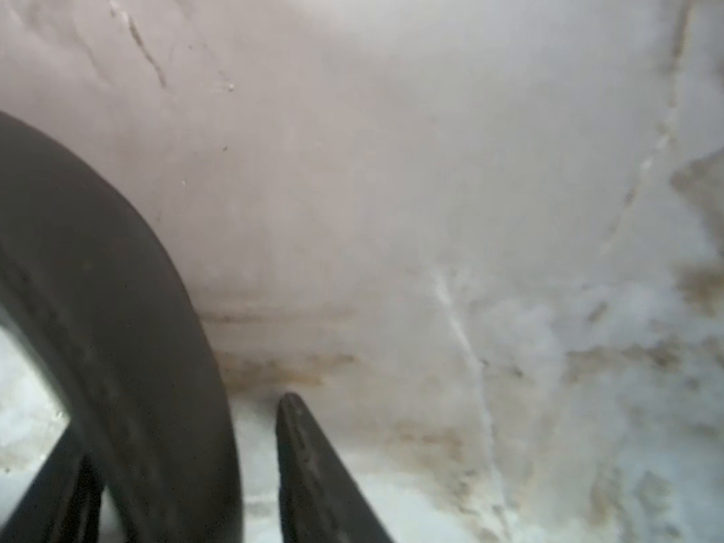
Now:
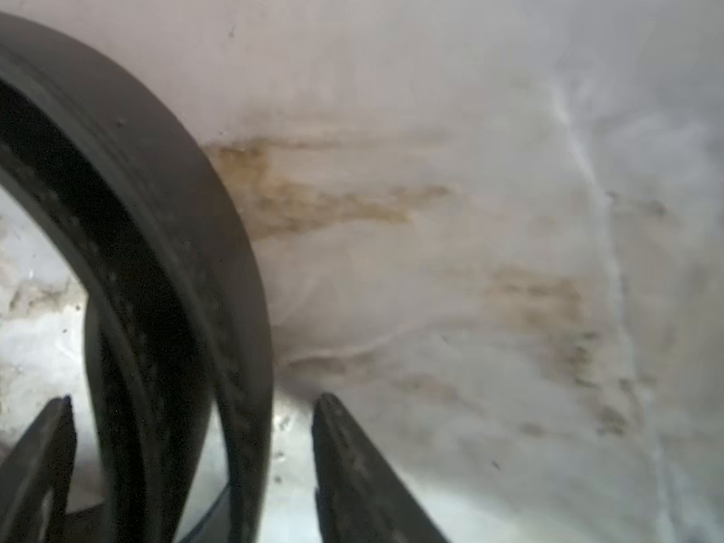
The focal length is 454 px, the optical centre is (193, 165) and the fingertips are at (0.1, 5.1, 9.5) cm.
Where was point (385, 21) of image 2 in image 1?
[298, 214]
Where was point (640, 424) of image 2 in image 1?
[509, 539]
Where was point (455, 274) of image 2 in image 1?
[362, 427]
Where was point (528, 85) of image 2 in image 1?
[417, 272]
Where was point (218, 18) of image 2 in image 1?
[146, 204]
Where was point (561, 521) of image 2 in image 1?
out of view
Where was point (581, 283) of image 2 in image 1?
[462, 431]
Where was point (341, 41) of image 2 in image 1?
[260, 230]
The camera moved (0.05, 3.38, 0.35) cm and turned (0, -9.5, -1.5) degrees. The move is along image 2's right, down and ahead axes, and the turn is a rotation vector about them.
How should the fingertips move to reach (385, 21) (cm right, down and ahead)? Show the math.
Same point in image 1: (298, 214)
Lens distortion: small
Corrected for the turn = (298, 214) rotated by (0, 9.5, 1.5) degrees = (380, 221)
Shift in y = 221 − 21 = 200 px
Pixels from centre = 221 − 165 = 56 px
Depth = (focal length × move down − pixels from centre × move ahead) ÷ shift = (454 × 3.38 − 56 × 0.35) ÷ 200 = (1534.52 − 19.6) ÷ 200 = 1514.92 ÷ 200 = 7.6 cm
Right of the camera ≈ 3.2 cm
Down from the camera ≈ -2.2 cm
Offset = (right, down, depth) − fingertips = (3.2, -2.2, 7.6) − (0.1, 5.1, 9.5) = (3.1, -7.3, -1.9) cm
Between the fingers? no
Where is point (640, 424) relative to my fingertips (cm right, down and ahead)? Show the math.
Same point in image 1: (509, 539)
Lens distortion: small
Corrected for the turn = (509, 539) rotated by (0, 9.5, 1.5) degrees = (624, 604)
Shift in y = 604 − 424 = 180 px
Pixels from centre = 604 − 165 = 439 px
Depth = (focal length × move down − pixels from centre × move ahead) ÷ shift = (454 × 3.38 − 439 × 0.35) ÷ 180 = (1534.52 − 153.65) ÷ 180 = 1380.87 ÷ 180 = 7.7 cm
Right of the camera ≈ 7.6 cm
Down from the camera ≈ 4.1 cm
Offset = (right, down, depth) − fingertips = (7.6, 4.1, 7.7) − (0.1, 5.1, 9.5) = (7.5, -1.0, -1.8) cm
Between the fingers? no
